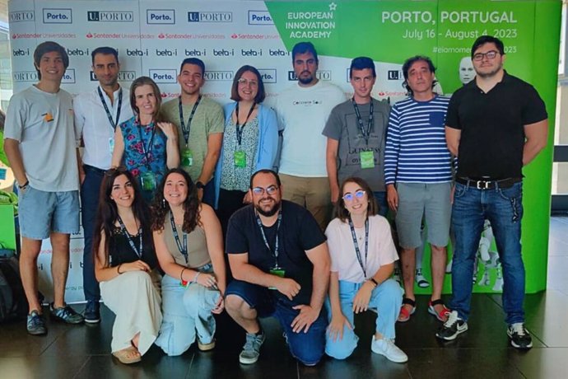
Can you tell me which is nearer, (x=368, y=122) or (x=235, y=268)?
(x=235, y=268)

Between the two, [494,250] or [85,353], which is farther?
[494,250]

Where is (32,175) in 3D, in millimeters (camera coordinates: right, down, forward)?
(-1624, -88, 3336)

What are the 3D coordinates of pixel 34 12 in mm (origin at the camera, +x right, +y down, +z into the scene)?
(-1801, -1277, 3736)

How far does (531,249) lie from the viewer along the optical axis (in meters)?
3.98

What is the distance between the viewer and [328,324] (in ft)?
9.46

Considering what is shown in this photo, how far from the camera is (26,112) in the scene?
10.8 feet

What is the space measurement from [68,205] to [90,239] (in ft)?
0.97

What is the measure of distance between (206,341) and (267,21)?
231 cm

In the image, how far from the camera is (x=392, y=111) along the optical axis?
3.45 meters

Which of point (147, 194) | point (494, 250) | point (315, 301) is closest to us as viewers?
point (315, 301)

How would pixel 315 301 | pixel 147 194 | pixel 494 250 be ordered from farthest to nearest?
1. pixel 494 250
2. pixel 147 194
3. pixel 315 301

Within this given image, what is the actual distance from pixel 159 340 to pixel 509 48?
3.17 meters

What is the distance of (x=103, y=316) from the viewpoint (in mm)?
3635

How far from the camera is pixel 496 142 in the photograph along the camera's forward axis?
9.36ft

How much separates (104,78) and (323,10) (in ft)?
5.41

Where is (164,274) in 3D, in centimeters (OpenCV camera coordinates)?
(-74, 53, 319)

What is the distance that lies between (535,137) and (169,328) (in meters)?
2.34

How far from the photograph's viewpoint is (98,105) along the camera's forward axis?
359 centimetres

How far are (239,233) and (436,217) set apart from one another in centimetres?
134

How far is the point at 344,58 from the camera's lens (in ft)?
12.6

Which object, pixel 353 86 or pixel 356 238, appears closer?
pixel 356 238

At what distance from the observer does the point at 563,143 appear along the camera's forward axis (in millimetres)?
7773
